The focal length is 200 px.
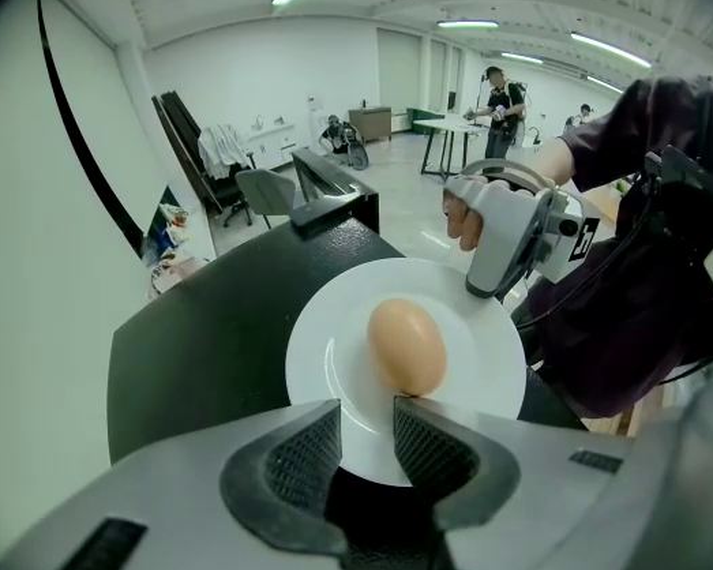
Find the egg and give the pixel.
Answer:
(406, 345)

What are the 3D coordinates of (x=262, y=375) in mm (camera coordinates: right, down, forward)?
(-68, 64, 133)

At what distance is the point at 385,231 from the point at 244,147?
217.3 centimetres

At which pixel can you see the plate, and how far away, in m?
(480, 345), 0.127 m

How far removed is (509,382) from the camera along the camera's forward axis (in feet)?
0.365

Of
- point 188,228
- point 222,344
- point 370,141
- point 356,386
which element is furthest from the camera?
point 370,141

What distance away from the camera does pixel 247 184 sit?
1.373 metres

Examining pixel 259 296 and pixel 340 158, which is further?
pixel 340 158

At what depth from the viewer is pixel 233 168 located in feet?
7.665

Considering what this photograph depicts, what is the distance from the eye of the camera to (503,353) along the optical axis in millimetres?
117

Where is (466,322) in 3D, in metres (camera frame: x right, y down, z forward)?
(0.082, 0.027, 0.139)

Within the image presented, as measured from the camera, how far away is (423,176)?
9.601 ft

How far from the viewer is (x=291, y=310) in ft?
0.541

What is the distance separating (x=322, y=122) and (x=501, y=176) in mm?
4766

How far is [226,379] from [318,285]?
0.105 meters

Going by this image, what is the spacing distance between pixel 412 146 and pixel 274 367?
5.248 metres

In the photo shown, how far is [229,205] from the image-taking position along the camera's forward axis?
2826 mm

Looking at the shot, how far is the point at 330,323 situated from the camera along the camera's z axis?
146 mm

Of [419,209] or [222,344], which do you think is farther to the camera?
[419,209]
